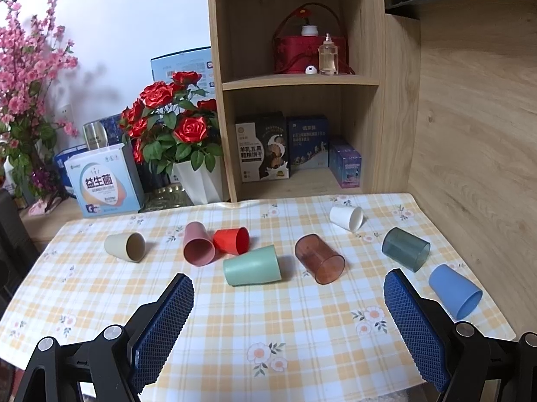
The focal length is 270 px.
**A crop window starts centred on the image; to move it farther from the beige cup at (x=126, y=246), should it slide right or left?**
right

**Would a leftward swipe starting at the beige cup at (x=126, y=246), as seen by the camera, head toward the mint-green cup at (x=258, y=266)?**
no

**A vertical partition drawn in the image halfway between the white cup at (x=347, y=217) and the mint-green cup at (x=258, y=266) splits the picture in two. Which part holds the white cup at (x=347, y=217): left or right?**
right

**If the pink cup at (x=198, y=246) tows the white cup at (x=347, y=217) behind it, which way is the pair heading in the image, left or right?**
left

